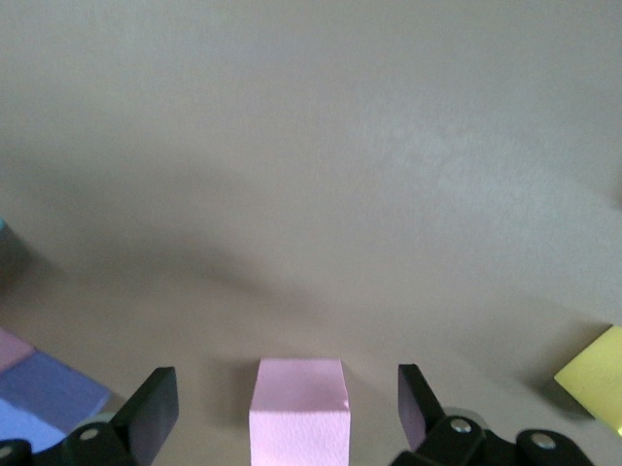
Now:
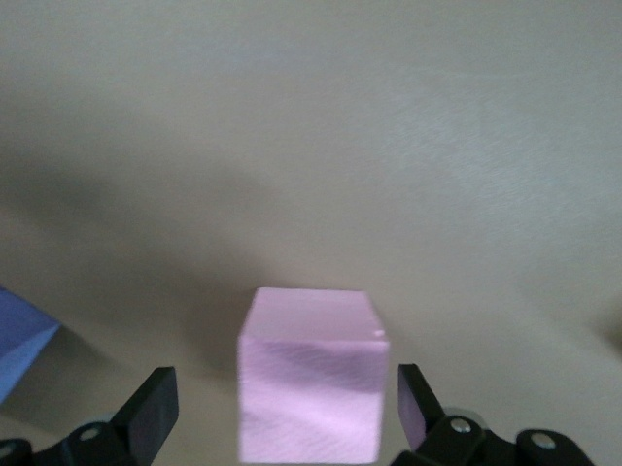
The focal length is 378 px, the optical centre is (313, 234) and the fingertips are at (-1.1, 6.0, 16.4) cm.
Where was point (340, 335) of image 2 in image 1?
[320, 408]
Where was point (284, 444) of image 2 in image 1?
out of view
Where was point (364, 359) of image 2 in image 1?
[337, 426]
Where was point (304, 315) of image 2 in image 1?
[295, 388]
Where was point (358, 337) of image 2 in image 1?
[333, 408]
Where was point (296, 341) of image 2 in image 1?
[290, 415]
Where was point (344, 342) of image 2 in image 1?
[323, 413]
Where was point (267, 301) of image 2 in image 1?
[268, 373]
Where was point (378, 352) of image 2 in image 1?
[346, 421]
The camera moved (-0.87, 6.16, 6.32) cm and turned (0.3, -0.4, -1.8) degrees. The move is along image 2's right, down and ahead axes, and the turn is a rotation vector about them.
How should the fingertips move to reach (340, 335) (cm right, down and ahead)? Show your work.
Same point in image 1: (320, 408)
Lens distortion: small
Without the rotation = (320, 408) rotated by (-0.3, 0.4, 1.8) degrees = (317, 411)
Disparity in y = 411 − 335 = 76 px
Pixels from centre = 411 − 234 = 177 px
Depth = (focal length × move down − pixels from centre × move ahead) ÷ disparity = (378 × 6.16 − 177 × 6.32) ÷ 76 = (2328.48 − 1118.64) ÷ 76 = 1209.84 ÷ 76 = 15.9 cm
Right of the camera = (x − centre x) × depth ÷ focal length = (340 − 313) × 15.9 ÷ 378 = 1.1 cm
Down from the camera = (y − centre y) × depth ÷ focal length = (335 − 234) × 15.9 ÷ 378 = 4.2 cm
From the fingertips = (right, down, depth) − fingertips = (1.1, 4.2, 15.9) − (-1.1, 6.0, 16.4) = (2.2, -1.8, -0.5) cm
Between the fingers? maybe
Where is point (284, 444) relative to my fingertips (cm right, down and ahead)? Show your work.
Same point in image 1: out of view, so can't triangulate
Depth ≈ 15.8 cm
Right of the camera = (x − centre x) × depth ÷ focal length = (284 − 313) × 15.8 ÷ 378 = -1.2 cm
Down from the camera = (y − centre y) × depth ÷ focal length = (444 − 234) × 15.8 ÷ 378 = 8.8 cm
From the fingertips = (right, down, depth) − fingertips = (-1.2, 8.8, 15.8) − (-1.1, 6.0, 16.4) = (-0.1, 2.8, -0.6) cm
Between the fingers? no
